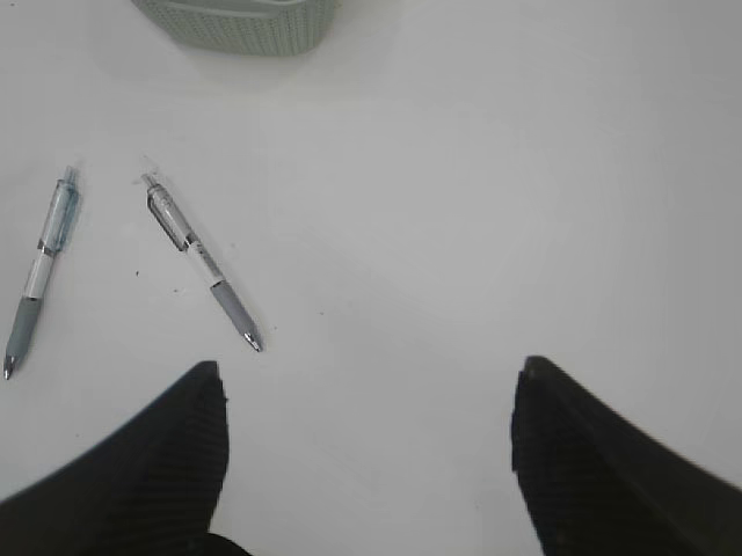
**Question:** would sliding the gripper to the right take it further from the grey pen at (160, 203)?
**Answer:** yes

**Question:** Please determine whether the blue-grey pen at (60, 214) exceeds 20 cm in straight-line distance from the gripper's fingertips.
**Answer:** yes

